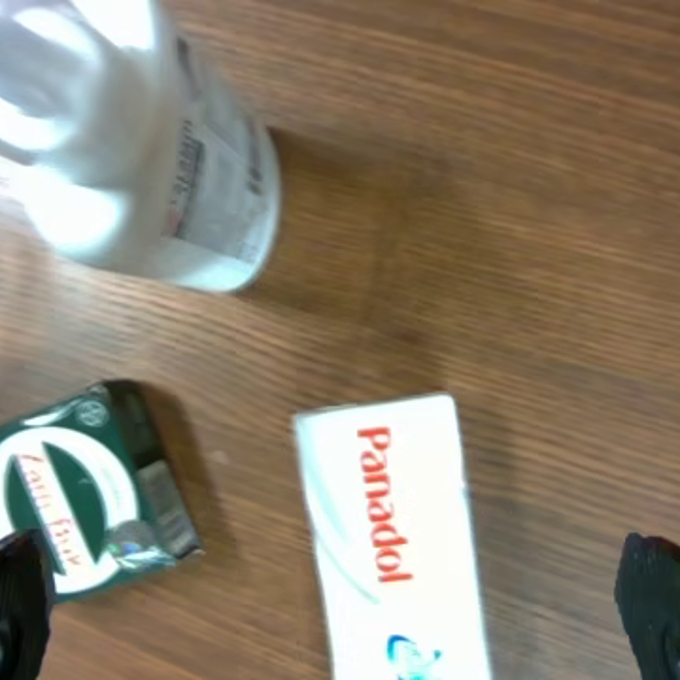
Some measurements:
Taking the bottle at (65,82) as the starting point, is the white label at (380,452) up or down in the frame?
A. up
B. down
B
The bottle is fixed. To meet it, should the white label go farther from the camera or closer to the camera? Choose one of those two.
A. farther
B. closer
B
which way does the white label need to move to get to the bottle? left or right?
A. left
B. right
A
